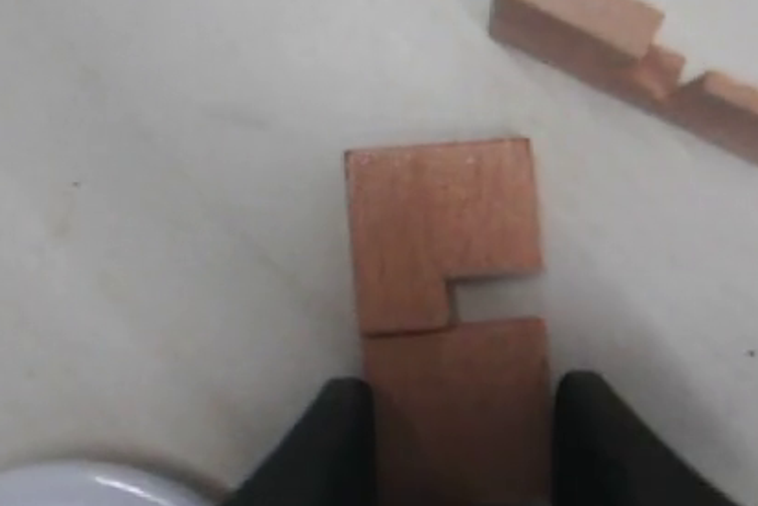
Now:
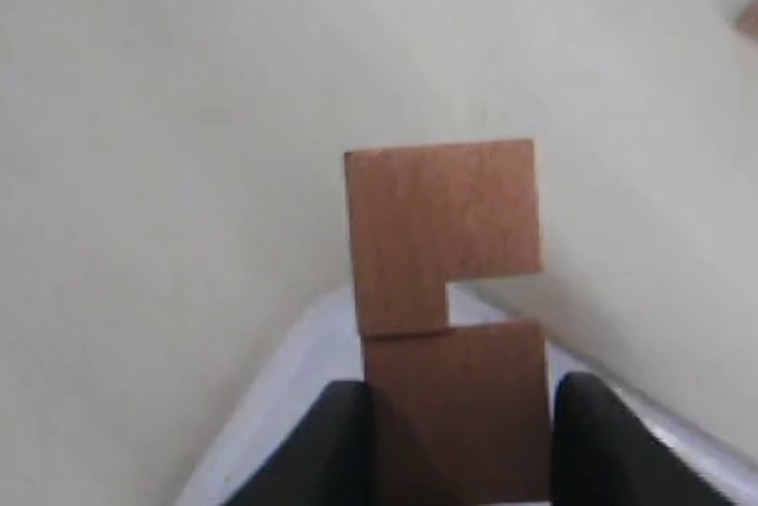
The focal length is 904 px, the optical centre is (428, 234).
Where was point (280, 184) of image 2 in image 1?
out of view
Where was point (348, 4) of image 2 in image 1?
out of view
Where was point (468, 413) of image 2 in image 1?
moved
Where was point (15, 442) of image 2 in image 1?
out of view
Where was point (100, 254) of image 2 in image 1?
out of view
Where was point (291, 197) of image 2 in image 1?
out of view
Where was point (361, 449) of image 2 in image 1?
on the gripper
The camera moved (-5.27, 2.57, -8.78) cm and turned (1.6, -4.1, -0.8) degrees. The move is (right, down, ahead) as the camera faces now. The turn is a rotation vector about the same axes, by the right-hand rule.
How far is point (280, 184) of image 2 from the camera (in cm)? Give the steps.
Match in image 1: out of view, so can't triangulate
Estimated depth ≈ 22.1 cm
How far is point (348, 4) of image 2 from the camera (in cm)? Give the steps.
Match in image 1: out of view, so can't triangulate
Estimated depth ≈ 22.0 cm
